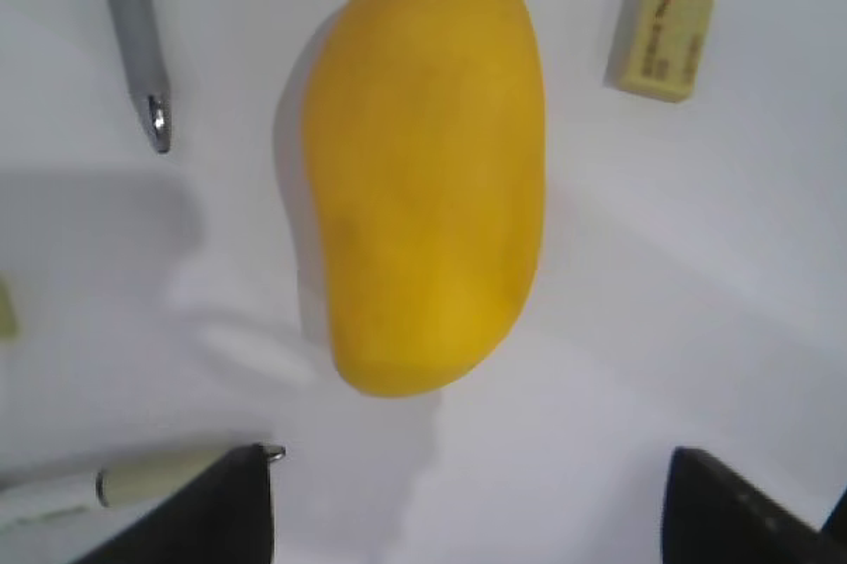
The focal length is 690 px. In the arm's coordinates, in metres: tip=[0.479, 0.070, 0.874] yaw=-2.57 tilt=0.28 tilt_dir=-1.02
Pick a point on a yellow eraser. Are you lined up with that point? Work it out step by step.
Yellow eraser: pixel (670, 34)
Going straight down, the gripper lands at: (458, 395)
Offset right in the image ≈ 0.062 m
Offset up in the image ≈ 0.111 m
Image right, in the arm's axes = (cos(yaw), sin(yaw)) = (cos(-2.57), sin(-2.57)) = (-0.841, -0.541)
Image up, in the arm's axes = (-sin(yaw), cos(yaw)) = (0.541, -0.841)
Move = offset right × image right + offset up × image up = 0.062 × (-0.841, -0.541) + 0.111 × (0.541, -0.841) = (0.008, -0.127) m
Target = tip + move = (0.479, 0.070) + (0.008, -0.127) = (0.487, -0.057) m
Distance to move = √(0.008² + (-0.127)²) = 0.127 m
Lined up (within 0.02 m)? 0.127 ≥ 0.02, so no
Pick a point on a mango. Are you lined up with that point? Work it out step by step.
Mango: pixel (424, 113)
Going straight down, the gripper lands at: (458, 395)
Offset right in the image ≈ -0.010 m
Offset up in the image ≈ 0.079 m
Image right, in the arm's axes = (cos(yaw), sin(yaw)) = (cos(-2.57), sin(-2.57)) = (-0.841, -0.541)
Image up, in the arm's axes = (-sin(yaw), cos(yaw)) = (0.541, -0.841)
Move = offset right × image right + offset up × image up = -0.010 × (-0.841, -0.541) + 0.079 × (0.541, -0.841) = (0.051, -0.061) m
Target = tip + move = (0.479, 0.070) + (0.051, -0.061) = (0.530, 0.009) m
Distance to move = √(0.051² + (-0.061)²) = 0.080 m
Lined up (within 0.02 m)? 0.080 ≥ 0.02, so no
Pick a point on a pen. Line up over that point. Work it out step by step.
Pen: pixel (145, 56)
Going straight down, the gripper lands at: (458, 395)
Offset right in the image ≈ -0.092 m
Offset up in the image ≈ 0.102 m
Image right, in the arm's axes = (cos(yaw), sin(yaw)) = (cos(-2.57), sin(-2.57)) = (-0.841, -0.541)
Image up, in the arm's axes = (-sin(yaw), cos(yaw)) = (0.541, -0.841)
Move = offset right × image right + offset up × image up = -0.092 × (-0.841, -0.541) + 0.102 × (0.541, -0.841) = (0.133, -0.036) m
Target = tip + move = (0.479, 0.070) + (0.133, -0.036) = (0.612, 0.034) m
Distance to move = √(0.133² + (-0.036)²) = 0.138 m
Lined up already (within 0.02 m)? 0.138 ≥ 0.02, so no
